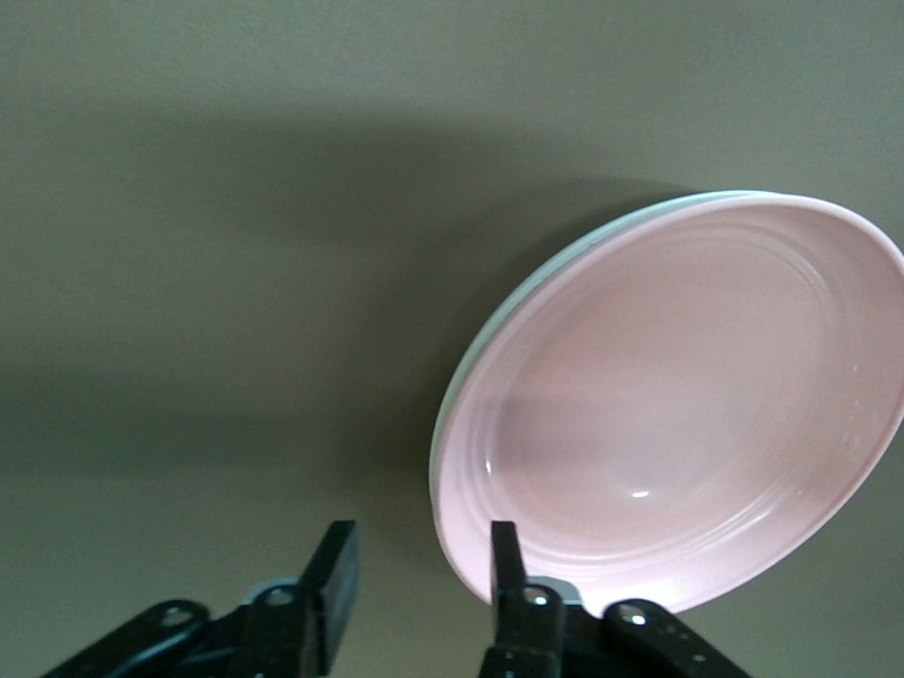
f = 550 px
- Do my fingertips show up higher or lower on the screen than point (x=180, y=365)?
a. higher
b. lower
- b
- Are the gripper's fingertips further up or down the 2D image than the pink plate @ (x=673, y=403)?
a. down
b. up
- a
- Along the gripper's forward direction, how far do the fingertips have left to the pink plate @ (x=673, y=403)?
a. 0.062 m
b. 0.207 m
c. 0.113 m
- a
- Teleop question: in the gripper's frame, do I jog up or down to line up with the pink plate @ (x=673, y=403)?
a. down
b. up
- b
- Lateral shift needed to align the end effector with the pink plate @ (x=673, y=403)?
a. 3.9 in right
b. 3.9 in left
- a
